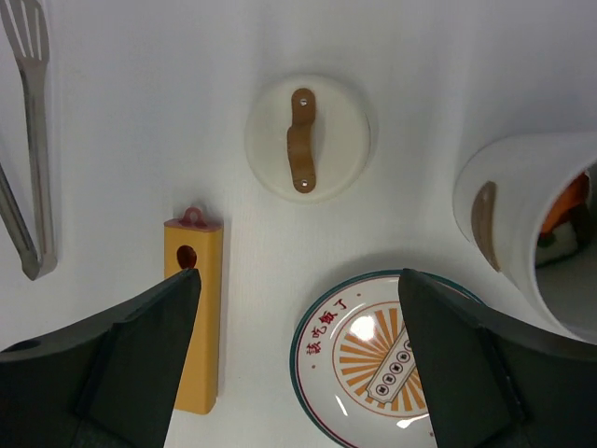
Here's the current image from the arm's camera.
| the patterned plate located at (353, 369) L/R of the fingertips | right |
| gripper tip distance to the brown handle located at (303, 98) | 18.4cm |
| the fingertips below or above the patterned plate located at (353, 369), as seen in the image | above |
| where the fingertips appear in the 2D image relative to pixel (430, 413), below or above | above |
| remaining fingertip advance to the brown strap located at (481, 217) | 7.3cm |
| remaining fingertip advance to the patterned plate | 4.3cm |
